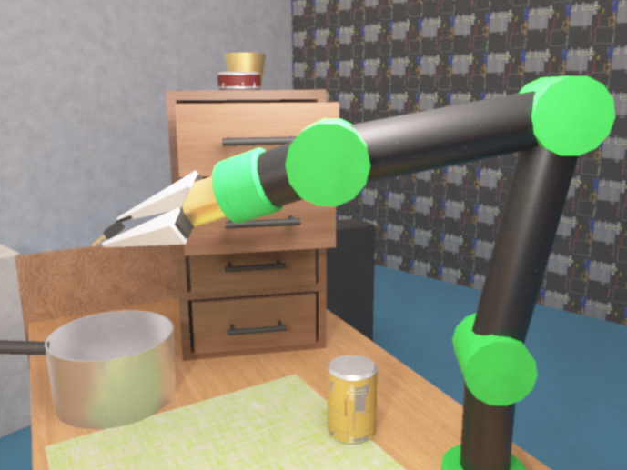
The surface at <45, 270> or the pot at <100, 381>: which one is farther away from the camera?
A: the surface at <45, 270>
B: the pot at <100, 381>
A
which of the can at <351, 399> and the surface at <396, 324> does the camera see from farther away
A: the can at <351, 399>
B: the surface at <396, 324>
B
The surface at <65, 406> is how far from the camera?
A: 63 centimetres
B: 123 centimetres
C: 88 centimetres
C
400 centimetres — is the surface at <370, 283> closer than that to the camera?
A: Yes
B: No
A
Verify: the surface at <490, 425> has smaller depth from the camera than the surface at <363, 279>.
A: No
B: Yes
B
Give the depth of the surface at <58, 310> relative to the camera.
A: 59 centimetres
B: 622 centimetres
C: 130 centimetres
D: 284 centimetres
C
